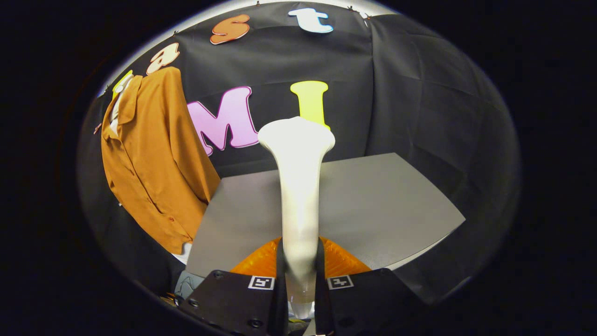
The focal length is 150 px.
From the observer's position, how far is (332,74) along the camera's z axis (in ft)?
1.71

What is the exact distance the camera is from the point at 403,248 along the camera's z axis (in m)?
0.16

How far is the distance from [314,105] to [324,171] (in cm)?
41.5

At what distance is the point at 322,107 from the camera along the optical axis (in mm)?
615

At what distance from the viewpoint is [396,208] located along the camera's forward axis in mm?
231

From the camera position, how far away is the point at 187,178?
0.25 metres

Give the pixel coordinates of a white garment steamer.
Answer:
(299, 187)

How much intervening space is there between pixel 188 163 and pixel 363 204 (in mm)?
353

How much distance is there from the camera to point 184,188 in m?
0.24

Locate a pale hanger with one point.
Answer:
[120, 87]

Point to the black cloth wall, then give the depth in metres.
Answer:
(411, 93), 0.433 metres

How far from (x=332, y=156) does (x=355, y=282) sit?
75.1 cm

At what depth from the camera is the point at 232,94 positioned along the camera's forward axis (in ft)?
1.62

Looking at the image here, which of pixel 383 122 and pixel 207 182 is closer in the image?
pixel 207 182

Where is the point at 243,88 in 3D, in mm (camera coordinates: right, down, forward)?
(-238, -399, 492)

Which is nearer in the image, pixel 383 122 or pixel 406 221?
pixel 406 221

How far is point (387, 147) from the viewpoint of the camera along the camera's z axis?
0.69 meters

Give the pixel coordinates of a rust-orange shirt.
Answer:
[153,158]

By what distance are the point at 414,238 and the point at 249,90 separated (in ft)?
2.36

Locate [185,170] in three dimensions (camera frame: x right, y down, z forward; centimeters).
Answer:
(-23.5, -0.9, 24.2)

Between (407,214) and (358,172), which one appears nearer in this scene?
(407,214)
